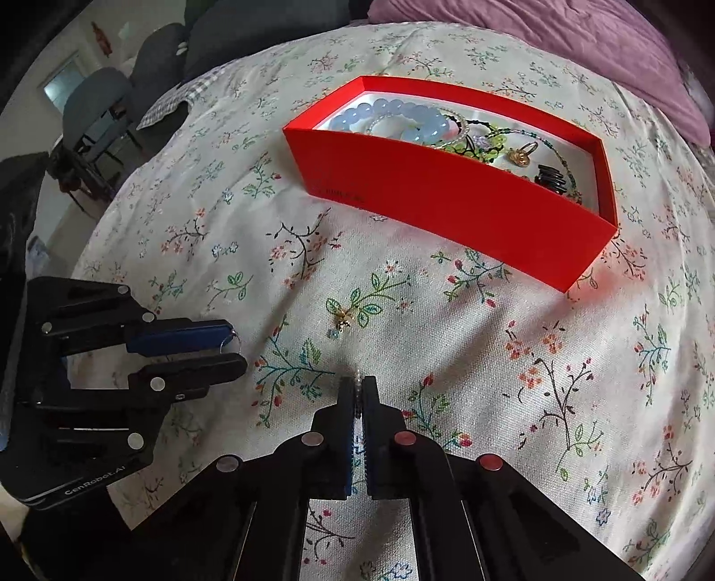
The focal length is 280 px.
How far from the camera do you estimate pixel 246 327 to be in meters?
0.147

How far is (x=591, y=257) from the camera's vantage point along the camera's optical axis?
0.295ft

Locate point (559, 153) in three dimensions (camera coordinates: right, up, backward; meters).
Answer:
(0.121, 0.097, -0.112)

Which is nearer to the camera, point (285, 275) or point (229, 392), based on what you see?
point (229, 392)

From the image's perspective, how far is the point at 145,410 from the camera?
0.081m

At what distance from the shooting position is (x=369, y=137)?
0.360 feet

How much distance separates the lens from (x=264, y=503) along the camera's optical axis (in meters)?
0.051

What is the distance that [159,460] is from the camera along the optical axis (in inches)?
4.66

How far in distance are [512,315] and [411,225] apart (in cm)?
7.5

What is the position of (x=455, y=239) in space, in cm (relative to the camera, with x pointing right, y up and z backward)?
(5.3, 4.1, -14.0)

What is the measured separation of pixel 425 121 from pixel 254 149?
0.164 meters

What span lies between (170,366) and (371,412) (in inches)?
3.49

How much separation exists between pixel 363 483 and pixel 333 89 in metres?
0.354

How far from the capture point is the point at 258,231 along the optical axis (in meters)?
0.172

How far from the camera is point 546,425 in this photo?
0.096m

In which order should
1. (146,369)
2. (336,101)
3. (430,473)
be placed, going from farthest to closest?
(336,101)
(146,369)
(430,473)

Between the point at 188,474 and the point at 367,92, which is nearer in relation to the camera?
the point at 188,474

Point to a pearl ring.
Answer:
[357,378]
